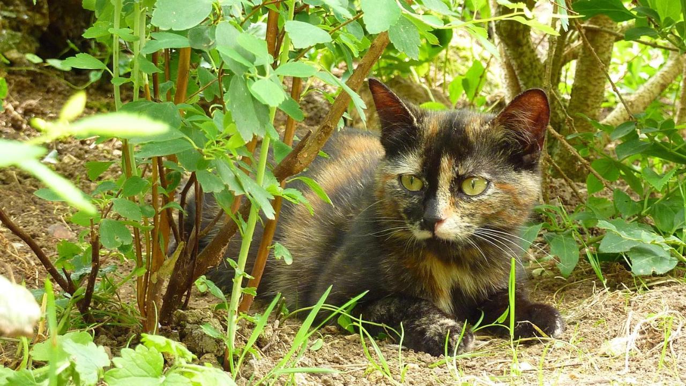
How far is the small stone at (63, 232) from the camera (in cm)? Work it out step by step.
Opposite edges: (50, 225), (73, 239)
Actual size: about 14.2 cm
Size in the image = sqrt((73 - 50)^2 + (239 - 225)^2) = 27 px
Focal length: about 630 px
Distance from the camera = focal length * actual size / size in the image = 630 * 14.2 / 27 = 331.3 cm
